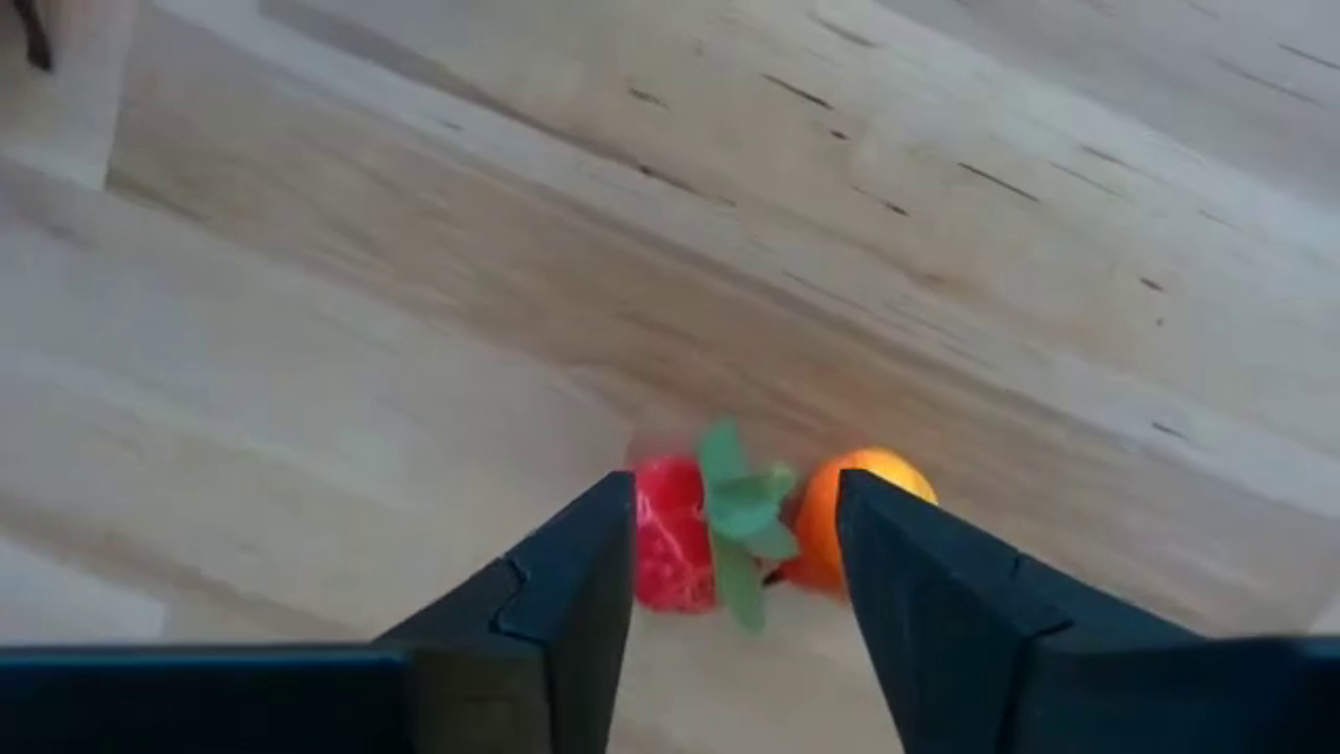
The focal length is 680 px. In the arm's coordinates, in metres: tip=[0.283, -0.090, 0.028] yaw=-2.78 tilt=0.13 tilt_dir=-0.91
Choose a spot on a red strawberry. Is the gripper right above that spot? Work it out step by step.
Red strawberry: at (671, 533)
Spot straight below the gripper: (739, 420)
Error right in the picture: about -0.014 m
Error up in the picture: about -0.017 m
Picture right, in the arm's axes = (cos(yaw), sin(yaw)) = (cos(-2.78), sin(-2.78)) = (-0.935, -0.354)
Picture up, in the arm's axes = (-sin(yaw), cos(yaw)) = (0.354, -0.935)
Move = error right * picture right + error up * picture up = -0.014 * (-0.935, -0.354) + (-0.017) * (0.354, -0.935) = (0.007, 0.021) m
Target = tip + move = (0.283, -0.090) + (0.007, 0.021) = (0.290, -0.069) m
Distance to move = sqrt(0.007^2 + 0.021^2) = 0.022 m
Lined up (within 0.02 m)? 0.022 >= 0.02, so no
